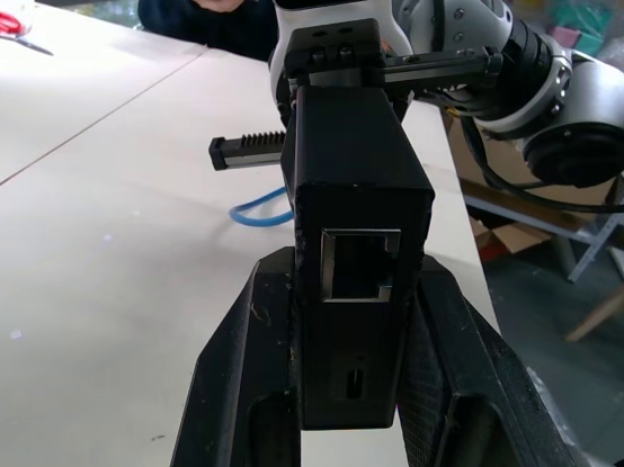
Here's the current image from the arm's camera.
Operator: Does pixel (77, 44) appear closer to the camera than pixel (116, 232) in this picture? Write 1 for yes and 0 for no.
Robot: 0
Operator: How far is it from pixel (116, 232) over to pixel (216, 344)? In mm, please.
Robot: Looks like 281 millimeters.
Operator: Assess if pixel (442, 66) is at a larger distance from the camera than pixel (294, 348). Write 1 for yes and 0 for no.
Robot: 1
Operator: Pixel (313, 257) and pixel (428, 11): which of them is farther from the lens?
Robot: The more distant is pixel (428, 11).
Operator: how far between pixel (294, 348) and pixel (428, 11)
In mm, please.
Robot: I'd say 236 millimeters.
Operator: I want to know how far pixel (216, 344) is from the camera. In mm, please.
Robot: That's 69 millimeters.
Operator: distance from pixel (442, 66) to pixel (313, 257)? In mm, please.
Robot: They're about 112 millimeters apart.
